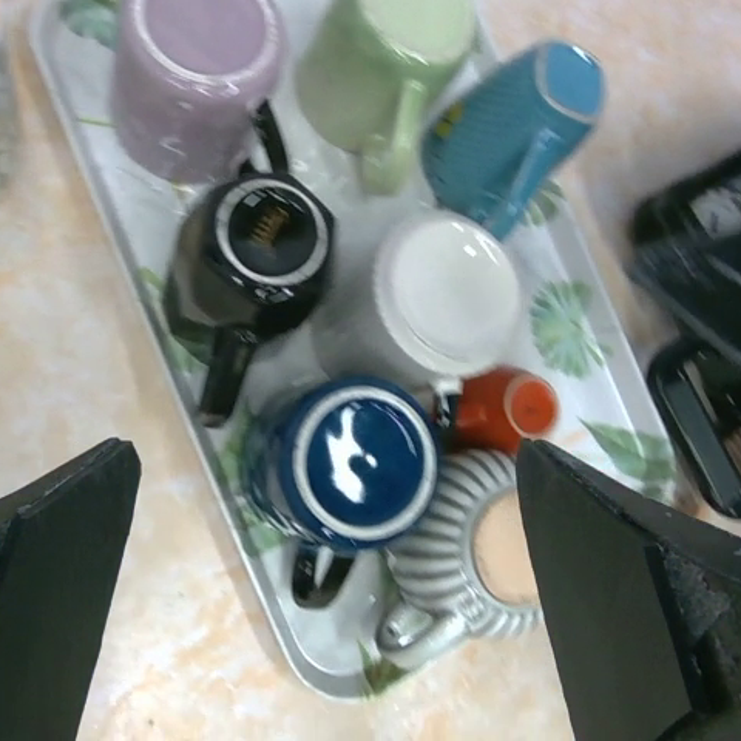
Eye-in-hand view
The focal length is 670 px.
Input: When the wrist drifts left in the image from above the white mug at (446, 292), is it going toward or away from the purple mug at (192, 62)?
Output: toward
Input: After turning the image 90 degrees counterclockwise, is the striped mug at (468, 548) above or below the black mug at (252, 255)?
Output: above
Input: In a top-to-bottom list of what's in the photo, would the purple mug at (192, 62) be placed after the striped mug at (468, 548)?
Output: no
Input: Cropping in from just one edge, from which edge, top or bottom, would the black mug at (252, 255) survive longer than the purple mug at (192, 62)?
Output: top
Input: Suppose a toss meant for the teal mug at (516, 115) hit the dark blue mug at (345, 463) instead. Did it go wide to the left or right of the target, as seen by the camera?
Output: left
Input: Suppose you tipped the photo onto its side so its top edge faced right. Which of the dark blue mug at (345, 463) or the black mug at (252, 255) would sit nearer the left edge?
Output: the dark blue mug
